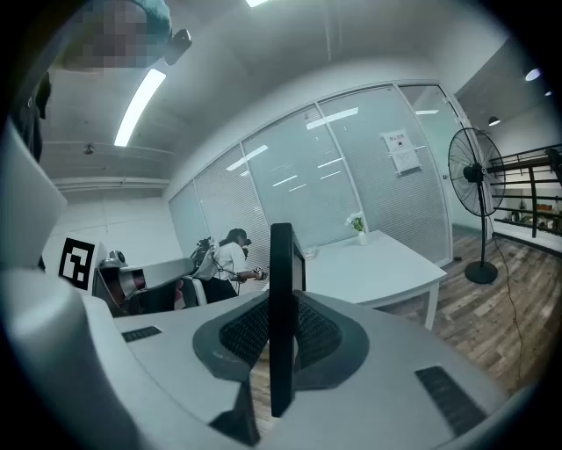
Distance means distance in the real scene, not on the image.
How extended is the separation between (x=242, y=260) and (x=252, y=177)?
103.7 cm

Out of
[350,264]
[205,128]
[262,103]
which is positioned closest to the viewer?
[350,264]

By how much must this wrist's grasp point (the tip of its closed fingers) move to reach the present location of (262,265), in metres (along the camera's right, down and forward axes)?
(-0.264, 0.497, 1.636)

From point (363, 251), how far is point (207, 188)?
7.242ft

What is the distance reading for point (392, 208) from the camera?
117.5 cm

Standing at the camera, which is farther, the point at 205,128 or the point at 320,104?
the point at 205,128

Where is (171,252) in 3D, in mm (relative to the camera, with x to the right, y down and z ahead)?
(-2319, 570, 2256)

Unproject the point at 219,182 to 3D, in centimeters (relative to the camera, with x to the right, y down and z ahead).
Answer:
(-93.6, -63.9, 181.0)

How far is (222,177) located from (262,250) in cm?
121.7

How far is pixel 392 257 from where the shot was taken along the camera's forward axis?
2.119 feet

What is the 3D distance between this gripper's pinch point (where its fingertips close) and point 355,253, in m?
1.009

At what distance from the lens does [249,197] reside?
1.676m

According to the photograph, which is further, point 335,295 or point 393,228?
point 393,228

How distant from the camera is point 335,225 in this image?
1399mm

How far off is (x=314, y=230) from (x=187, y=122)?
10.105 feet

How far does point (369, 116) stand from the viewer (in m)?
1.085

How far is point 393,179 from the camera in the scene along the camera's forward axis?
112.5 centimetres

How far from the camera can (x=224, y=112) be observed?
163.3 cm

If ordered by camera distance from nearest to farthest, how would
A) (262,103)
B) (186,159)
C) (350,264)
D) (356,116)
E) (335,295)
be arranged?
(335,295) < (350,264) < (356,116) < (262,103) < (186,159)

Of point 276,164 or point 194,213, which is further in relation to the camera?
point 194,213

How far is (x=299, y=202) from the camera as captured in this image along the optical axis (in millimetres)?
1489

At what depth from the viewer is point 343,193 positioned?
1325 mm

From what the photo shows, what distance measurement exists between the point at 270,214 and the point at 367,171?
1.211 metres

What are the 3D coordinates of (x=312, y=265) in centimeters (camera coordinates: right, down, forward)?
(23.2, 32.3, 101.6)

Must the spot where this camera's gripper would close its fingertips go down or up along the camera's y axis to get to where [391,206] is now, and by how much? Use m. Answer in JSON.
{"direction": "up", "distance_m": 0.258}

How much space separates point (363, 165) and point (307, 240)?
1.032 m

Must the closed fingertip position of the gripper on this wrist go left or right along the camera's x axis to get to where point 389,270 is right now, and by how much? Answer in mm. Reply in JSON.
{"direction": "right", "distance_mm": 554}
